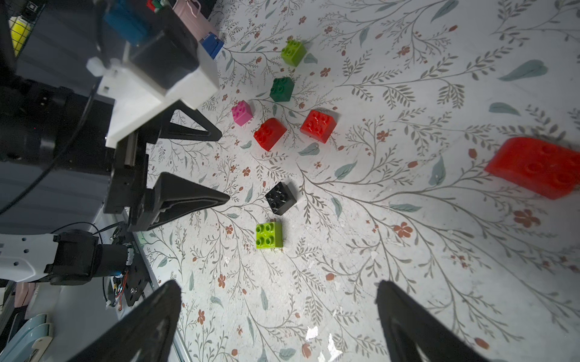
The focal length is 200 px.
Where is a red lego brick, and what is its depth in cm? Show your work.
Position in the image: (319, 125)
Edge pixels: (306, 118), (331, 132)
Size in pixels = √((331 - 306)² + (132 - 118)²) = 29 px
Real size ≈ 4.2 cm
Distance = focal length · real size / size in pixels = 200 · 4.2 / 29 = 29.0 cm
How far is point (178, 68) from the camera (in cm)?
13.5
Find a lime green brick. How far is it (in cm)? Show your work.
Position in the image: (269, 231)
Edge pixels: (256, 236), (282, 234)
Size in pixels = √((282 - 256)² + (236 - 234)²) = 26 px
Real size ≈ 3.7 cm
Distance = focal length · real size / size in pixels = 200 · 3.7 / 26 = 28.5 cm
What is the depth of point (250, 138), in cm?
37.7
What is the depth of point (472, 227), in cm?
18.8
